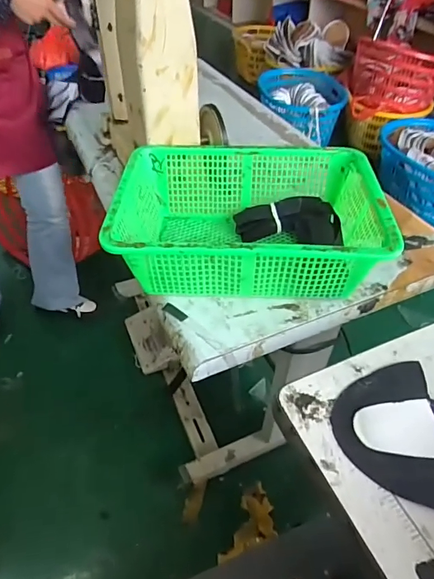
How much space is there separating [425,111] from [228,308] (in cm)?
228.1

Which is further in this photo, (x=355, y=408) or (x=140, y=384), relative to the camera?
(x=140, y=384)

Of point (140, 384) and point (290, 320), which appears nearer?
point (290, 320)

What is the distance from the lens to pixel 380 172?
7.281 feet

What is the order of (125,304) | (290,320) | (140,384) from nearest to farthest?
(290,320), (140,384), (125,304)

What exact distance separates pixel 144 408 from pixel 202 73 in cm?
108.5

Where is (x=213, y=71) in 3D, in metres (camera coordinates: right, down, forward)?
(-0.010, -0.687, 1.347)

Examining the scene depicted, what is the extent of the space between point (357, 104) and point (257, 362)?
1665mm

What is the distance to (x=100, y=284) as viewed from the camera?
163.0 centimetres

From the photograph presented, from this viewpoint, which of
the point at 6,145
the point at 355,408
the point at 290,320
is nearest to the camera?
the point at 355,408

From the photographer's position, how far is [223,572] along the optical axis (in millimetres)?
914

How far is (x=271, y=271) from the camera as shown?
58.8cm

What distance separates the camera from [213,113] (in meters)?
0.818

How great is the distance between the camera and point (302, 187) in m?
0.773

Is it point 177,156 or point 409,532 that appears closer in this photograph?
point 409,532

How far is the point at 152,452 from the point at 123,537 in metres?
0.236

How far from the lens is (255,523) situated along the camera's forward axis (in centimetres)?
110.0

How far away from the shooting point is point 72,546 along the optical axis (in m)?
1.232

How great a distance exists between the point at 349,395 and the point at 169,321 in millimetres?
271

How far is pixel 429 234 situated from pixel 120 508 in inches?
43.77

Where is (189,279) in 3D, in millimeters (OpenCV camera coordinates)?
(-40, -15, 614)

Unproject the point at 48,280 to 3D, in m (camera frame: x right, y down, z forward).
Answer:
(-0.586, -0.030, 1.486)

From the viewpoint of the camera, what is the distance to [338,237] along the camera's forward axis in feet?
2.242
